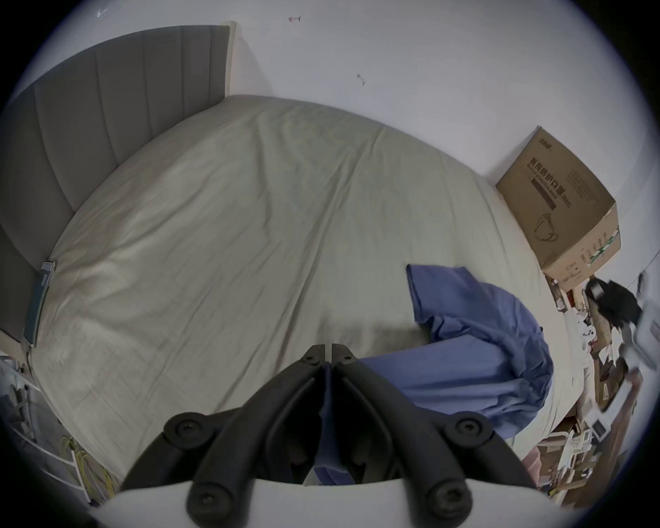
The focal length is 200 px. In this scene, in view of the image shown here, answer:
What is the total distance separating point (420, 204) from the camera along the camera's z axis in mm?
415

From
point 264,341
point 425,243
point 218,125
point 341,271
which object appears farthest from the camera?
point 218,125

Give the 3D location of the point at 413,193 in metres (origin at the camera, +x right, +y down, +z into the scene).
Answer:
(0.198, -0.168, 0.432)

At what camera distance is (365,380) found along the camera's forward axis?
7.3 cm

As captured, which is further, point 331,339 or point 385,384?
point 331,339

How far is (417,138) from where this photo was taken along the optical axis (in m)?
0.77

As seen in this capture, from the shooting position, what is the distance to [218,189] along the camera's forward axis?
28.7 centimetres

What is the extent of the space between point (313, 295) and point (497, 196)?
3.509 ft

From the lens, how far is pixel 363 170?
42.4 centimetres

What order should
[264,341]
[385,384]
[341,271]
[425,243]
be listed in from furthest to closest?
[425,243]
[341,271]
[264,341]
[385,384]

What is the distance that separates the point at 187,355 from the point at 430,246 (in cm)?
40.1

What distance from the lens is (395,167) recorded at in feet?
1.59

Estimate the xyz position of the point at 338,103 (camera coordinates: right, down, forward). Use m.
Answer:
(0.040, -0.700, 0.696)

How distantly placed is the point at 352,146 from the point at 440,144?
0.61m

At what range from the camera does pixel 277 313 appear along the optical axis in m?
0.21

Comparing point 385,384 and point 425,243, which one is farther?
point 425,243

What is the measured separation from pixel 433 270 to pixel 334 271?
0.17 metres

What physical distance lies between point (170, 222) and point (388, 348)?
1.139 feet

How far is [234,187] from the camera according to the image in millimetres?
298

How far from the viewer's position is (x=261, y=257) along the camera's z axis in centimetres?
24.5

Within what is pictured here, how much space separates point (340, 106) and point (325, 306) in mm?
880

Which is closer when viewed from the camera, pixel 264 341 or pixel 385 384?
pixel 385 384

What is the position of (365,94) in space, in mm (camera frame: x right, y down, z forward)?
(153, -722, 649)
